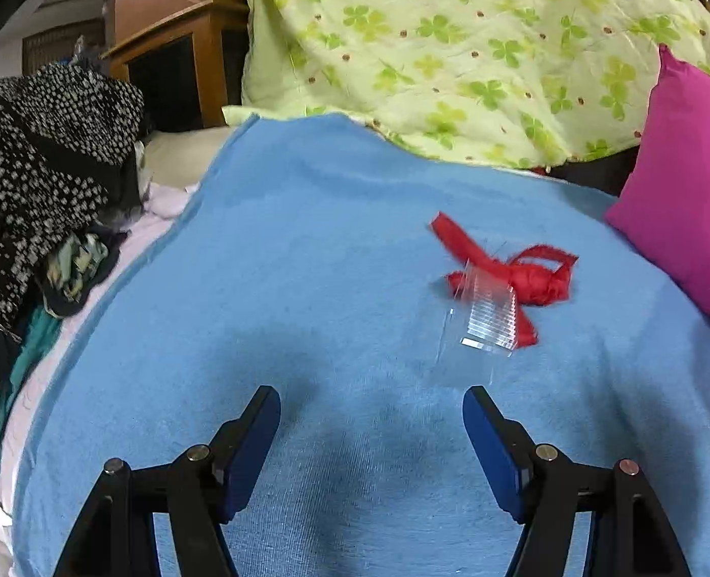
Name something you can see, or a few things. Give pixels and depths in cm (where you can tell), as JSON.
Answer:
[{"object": "clear plastic wrapper", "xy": [476, 322]}, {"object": "crumpled red plastic scrap", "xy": [519, 277], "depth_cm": 23.9}, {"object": "magenta pillow", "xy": [704, 206]}, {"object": "green clover-print quilt", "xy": [471, 54], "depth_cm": 62.7}, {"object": "wooden cabinet", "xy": [178, 54]}, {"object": "blue towel", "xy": [320, 266], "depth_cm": 30.8}]

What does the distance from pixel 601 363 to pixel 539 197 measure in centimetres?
35.2

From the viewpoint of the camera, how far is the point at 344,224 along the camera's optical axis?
1.200 feet

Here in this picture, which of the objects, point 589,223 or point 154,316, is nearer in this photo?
point 154,316

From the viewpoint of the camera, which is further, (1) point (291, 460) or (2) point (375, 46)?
(2) point (375, 46)

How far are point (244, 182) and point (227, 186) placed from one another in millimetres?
28

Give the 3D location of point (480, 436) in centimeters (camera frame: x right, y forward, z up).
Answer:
(4.2, 9.0, -4.9)

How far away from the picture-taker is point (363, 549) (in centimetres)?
12.2

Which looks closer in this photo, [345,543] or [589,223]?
[345,543]

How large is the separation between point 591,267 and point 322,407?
13.56 inches

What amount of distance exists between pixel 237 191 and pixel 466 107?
1.915 feet

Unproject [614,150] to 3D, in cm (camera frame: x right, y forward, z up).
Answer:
(61.4, 49.9, 35.1)

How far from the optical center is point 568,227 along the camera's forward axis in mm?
373

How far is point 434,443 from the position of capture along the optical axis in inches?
6.70

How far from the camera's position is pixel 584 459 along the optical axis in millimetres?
142

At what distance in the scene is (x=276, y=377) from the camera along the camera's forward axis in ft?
0.694

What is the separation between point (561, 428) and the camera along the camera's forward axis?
0.163 metres

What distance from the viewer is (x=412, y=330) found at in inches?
9.48
